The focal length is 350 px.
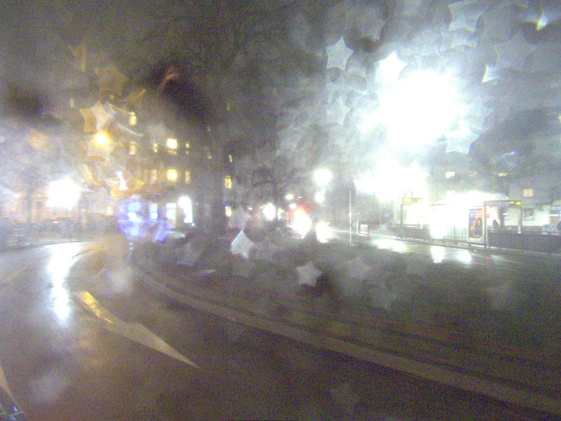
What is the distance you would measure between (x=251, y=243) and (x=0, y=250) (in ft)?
41.9

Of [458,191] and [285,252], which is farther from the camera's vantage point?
[458,191]

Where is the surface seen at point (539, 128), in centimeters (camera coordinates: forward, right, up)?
(5193, 3706, 1135)

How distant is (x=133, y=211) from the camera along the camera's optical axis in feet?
141

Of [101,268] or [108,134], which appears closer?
[101,268]

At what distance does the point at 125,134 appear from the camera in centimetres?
4276

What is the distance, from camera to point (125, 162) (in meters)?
42.7

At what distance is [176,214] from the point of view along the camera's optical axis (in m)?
41.4

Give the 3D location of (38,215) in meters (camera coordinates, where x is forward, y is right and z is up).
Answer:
(47.09, -33.73, -0.70)

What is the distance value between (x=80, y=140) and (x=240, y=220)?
3089 cm

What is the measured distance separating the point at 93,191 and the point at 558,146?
217 ft

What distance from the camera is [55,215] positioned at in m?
46.1

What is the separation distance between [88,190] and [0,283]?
4149 cm

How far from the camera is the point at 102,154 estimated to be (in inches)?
1728

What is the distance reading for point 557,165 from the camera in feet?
163

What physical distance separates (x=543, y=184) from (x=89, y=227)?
61755 mm

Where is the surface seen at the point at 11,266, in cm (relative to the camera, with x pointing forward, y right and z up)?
(1048, -836, -168)

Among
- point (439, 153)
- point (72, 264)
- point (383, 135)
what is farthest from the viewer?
point (439, 153)

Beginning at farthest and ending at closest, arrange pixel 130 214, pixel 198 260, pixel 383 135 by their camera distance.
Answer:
pixel 130 214 > pixel 198 260 > pixel 383 135

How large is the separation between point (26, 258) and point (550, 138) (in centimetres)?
6100

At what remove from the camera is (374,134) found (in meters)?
7.37

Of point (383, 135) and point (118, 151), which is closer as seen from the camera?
point (383, 135)

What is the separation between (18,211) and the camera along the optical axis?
4780 centimetres
